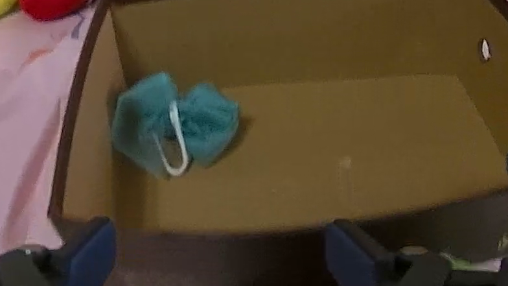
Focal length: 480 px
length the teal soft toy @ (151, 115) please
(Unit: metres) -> That's around 0.089 metres.
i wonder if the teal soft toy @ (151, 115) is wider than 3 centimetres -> Yes
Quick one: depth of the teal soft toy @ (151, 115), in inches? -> I'd say 14.3 inches.
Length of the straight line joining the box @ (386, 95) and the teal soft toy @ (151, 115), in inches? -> Roughly 8.1 inches.
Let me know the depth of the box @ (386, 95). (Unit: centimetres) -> 41.4 centimetres or so.
